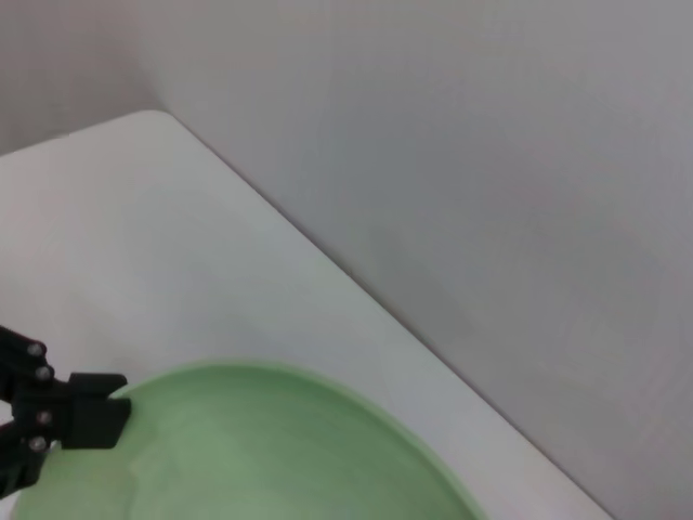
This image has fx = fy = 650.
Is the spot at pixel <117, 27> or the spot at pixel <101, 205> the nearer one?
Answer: spot at pixel <101, 205>
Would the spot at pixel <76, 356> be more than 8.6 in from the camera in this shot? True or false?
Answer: True
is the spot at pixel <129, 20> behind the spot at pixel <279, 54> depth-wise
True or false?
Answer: True
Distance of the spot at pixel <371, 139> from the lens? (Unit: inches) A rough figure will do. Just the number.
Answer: 17
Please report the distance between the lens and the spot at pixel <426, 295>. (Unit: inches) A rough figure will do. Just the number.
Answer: 18
